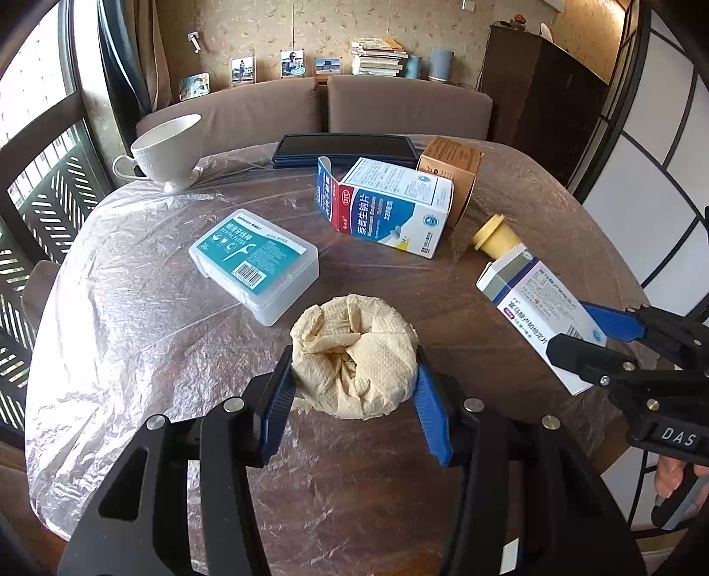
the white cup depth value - 0.187 m.
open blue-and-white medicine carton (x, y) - [386, 206]
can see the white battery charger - No.
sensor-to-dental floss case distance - 0.153 m.
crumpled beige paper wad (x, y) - [355, 355]
